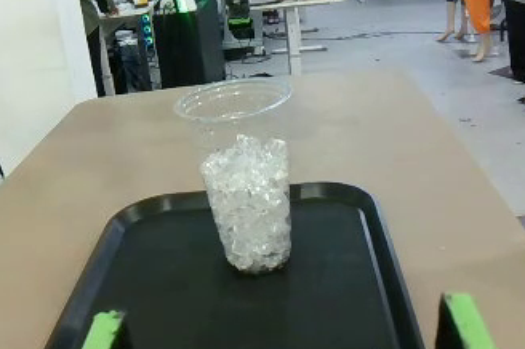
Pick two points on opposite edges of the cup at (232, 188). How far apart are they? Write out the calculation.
Physical size ≈ 15.5 cm
Edge pixels: (232, 80), (232, 264)
Apparent size = 264 - 80 = 184 px
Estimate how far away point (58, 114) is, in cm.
189.6
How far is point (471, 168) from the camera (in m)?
0.602
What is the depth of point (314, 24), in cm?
543.7
